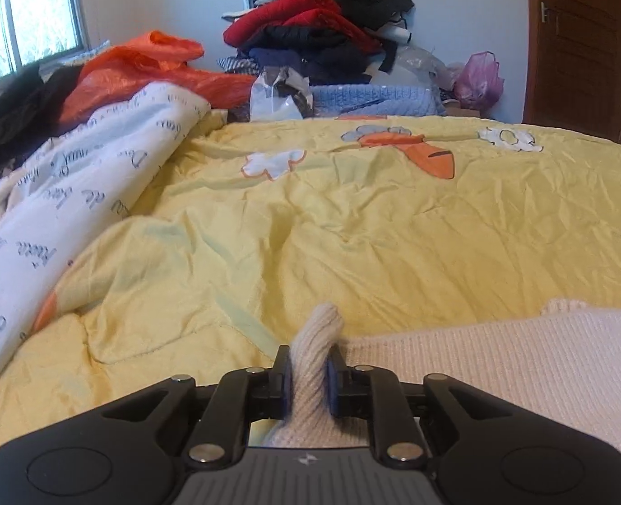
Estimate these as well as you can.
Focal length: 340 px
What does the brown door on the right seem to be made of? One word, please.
Wood
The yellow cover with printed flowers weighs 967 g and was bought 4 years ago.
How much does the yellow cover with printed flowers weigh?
The yellow cover weighs 967 g.
need distance the spot seen at 63,189 to the yellow quilt seen at 356,225
approximately 10.4 in
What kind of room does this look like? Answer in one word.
Bedroom
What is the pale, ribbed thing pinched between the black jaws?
It is a cream-coloured piece of knitted fabric, perhaps a garment.
